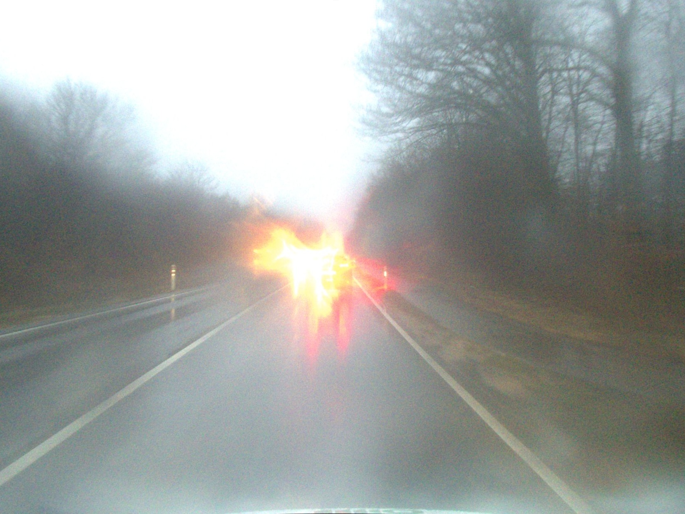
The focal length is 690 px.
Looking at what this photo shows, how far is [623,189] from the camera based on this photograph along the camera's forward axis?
66.5ft

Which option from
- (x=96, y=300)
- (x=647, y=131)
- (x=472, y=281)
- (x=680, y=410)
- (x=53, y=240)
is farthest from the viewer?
(x=472, y=281)

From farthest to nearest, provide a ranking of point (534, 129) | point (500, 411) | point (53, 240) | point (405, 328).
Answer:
point (53, 240)
point (534, 129)
point (405, 328)
point (500, 411)

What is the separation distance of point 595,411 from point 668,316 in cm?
1071

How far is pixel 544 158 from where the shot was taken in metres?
30.3

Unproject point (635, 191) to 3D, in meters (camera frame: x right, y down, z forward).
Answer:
(8.39, -1.78, 19.92)

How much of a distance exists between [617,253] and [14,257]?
20.0m

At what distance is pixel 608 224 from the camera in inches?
715

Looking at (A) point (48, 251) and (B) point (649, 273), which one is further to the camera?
(A) point (48, 251)

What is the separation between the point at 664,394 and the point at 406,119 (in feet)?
72.0

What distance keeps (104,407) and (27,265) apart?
2183cm

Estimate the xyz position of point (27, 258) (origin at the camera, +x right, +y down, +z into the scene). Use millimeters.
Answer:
(-11753, 34, 25611)

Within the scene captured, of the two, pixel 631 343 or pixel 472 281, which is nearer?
pixel 631 343

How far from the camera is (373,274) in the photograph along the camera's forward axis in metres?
29.7

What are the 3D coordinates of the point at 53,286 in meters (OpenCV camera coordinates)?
(-11.78, 1.15, 28.02)

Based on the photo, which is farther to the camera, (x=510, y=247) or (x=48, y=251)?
(x=510, y=247)

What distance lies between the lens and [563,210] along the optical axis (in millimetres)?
25746

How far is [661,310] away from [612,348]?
207 inches

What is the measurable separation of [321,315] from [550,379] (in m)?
16.1

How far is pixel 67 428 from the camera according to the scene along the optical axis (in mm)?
5900

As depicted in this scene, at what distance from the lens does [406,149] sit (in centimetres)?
3246

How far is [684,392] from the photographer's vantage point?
6546 mm

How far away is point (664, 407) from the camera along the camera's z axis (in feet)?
20.9
